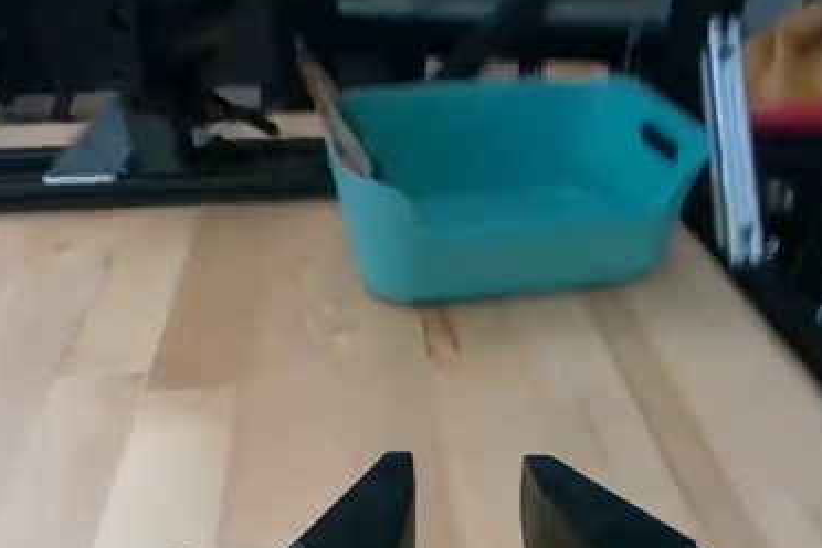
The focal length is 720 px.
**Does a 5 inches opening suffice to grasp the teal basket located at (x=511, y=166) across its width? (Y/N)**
N

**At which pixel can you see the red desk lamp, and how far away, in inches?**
I don't see any red desk lamp in this image.

